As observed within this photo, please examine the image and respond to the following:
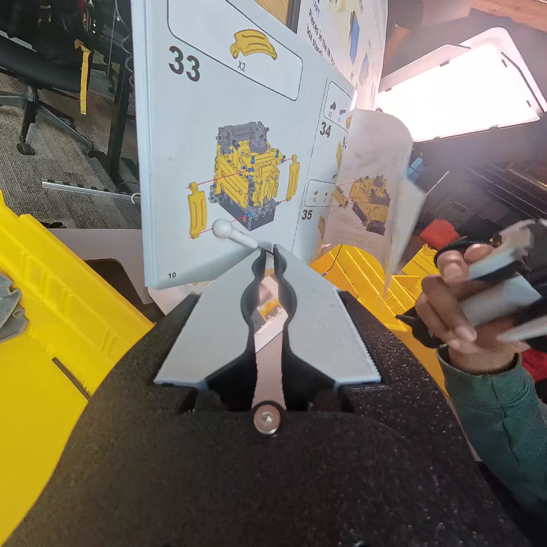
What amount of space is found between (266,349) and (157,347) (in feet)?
0.90

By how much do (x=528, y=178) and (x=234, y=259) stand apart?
6.25m

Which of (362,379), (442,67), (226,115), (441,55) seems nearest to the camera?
(362,379)

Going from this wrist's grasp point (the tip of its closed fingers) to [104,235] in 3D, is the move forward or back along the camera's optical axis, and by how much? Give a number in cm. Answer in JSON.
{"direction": "forward", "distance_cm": 17.5}

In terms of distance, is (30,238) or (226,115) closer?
(226,115)

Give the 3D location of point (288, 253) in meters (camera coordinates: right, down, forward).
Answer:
(0.008, -0.011, 0.124)

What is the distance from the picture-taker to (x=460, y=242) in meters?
0.20

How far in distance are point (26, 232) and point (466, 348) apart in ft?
1.30

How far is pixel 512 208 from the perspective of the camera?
4295 mm

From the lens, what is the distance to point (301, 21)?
0.13 meters

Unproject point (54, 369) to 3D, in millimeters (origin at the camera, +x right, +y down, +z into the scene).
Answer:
(-184, 81, 193)

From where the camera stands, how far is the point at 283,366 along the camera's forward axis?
309 millimetres

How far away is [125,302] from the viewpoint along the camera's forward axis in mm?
162

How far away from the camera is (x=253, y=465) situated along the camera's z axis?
0.04 m

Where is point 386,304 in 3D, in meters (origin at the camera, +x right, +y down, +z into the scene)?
(0.268, 0.073, 0.542)

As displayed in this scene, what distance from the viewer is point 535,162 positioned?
4054 millimetres

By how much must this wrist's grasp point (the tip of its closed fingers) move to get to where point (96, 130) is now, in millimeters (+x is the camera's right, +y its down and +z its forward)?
(-1529, -1219, 1832)

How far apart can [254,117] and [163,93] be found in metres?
0.04

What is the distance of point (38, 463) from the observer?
0.507 feet

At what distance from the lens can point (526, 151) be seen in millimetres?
461

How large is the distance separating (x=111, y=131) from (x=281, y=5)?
1.92 meters

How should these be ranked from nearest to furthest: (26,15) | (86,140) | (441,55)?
1. (441,55)
2. (26,15)
3. (86,140)

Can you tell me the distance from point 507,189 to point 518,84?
18.107 ft

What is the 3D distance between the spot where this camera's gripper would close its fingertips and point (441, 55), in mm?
476

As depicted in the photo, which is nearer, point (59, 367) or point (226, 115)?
point (226, 115)

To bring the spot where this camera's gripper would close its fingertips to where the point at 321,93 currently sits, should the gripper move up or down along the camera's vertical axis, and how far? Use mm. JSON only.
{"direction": "up", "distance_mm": 99}
